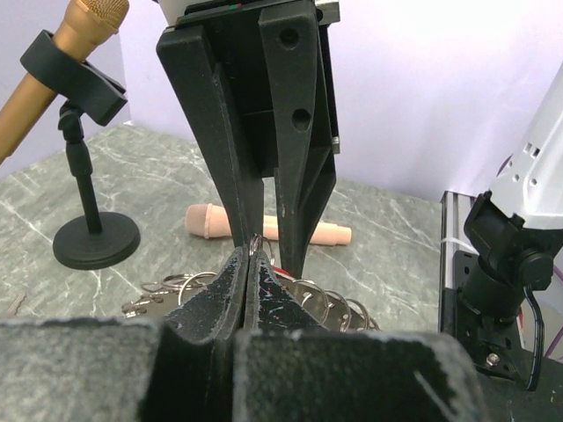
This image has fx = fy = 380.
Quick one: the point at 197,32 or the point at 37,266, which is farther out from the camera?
Farther: the point at 37,266
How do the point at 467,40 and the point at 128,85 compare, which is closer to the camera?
the point at 467,40
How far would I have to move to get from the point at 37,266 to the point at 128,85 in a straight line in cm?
My estimate is 51 centimetres.
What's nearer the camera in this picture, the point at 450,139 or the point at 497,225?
Going with the point at 497,225.
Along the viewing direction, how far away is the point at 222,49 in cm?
I'd estimate 16 centimetres.
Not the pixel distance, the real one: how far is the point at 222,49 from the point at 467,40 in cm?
Looks like 56 centimetres.
